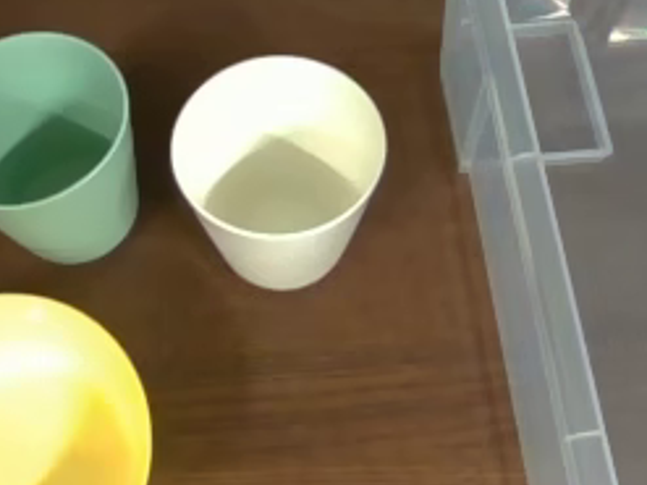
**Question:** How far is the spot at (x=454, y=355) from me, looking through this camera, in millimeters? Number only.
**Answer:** 367

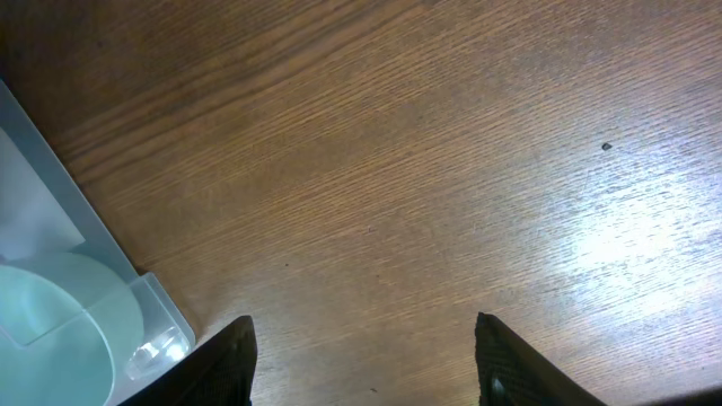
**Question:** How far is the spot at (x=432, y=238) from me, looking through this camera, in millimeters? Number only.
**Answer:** 241

